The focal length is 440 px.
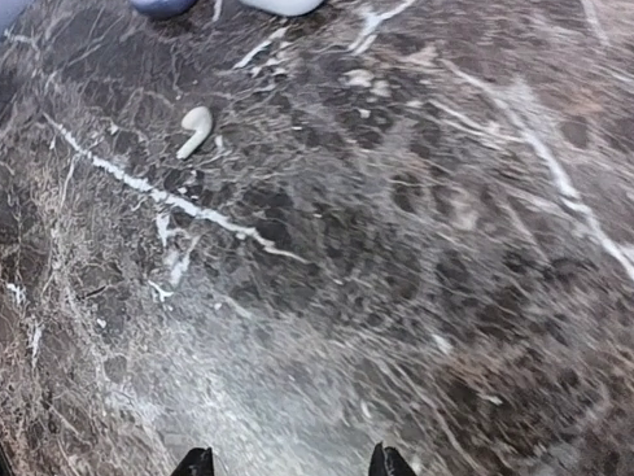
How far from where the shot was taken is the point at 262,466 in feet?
0.58

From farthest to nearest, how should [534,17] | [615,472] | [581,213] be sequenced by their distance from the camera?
1. [534,17]
2. [581,213]
3. [615,472]

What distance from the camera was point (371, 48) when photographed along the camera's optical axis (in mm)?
223

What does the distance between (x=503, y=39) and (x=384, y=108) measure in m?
0.07

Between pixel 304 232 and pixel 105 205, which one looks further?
pixel 105 205

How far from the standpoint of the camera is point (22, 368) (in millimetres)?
242

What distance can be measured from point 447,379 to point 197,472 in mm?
114

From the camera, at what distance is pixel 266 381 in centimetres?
18.8

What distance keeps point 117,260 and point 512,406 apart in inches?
8.47

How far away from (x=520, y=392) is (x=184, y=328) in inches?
6.12

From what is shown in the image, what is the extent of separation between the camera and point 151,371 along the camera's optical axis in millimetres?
208

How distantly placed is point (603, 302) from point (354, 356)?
10.5cm

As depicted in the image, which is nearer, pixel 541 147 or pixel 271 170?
pixel 541 147

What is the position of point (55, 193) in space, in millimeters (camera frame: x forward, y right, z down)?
(279, -186, -32)

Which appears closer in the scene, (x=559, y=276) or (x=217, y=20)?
(x=559, y=276)

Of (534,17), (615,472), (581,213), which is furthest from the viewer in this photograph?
(534,17)

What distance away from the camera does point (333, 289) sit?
19.1 centimetres

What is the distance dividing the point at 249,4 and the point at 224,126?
0.09 meters

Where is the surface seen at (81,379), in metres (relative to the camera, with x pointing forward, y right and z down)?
(0.223, -0.136, 0.082)

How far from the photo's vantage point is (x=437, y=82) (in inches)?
8.03

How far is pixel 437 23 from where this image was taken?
21.4 centimetres

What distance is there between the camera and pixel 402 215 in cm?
19.0

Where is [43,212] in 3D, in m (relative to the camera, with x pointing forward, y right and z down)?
(0.278, -0.196, -0.019)
